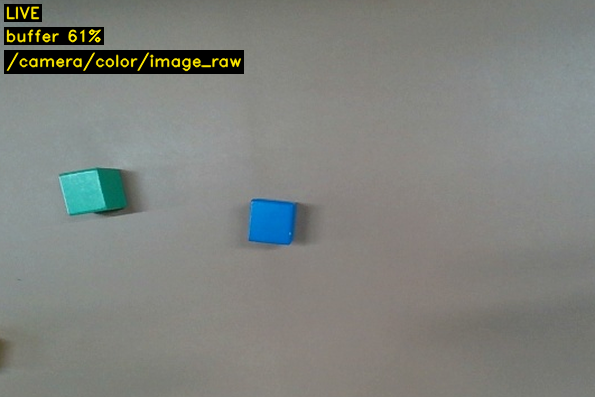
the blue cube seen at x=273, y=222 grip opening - 54 mm
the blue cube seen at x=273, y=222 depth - 511 mm
